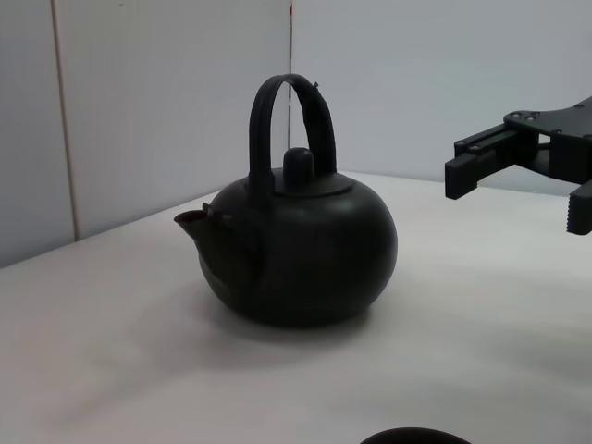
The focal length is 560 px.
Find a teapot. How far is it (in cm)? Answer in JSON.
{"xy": [296, 254], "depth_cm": 32.8}
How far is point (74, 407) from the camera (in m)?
0.28
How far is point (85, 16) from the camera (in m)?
0.50
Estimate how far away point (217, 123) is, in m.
0.69
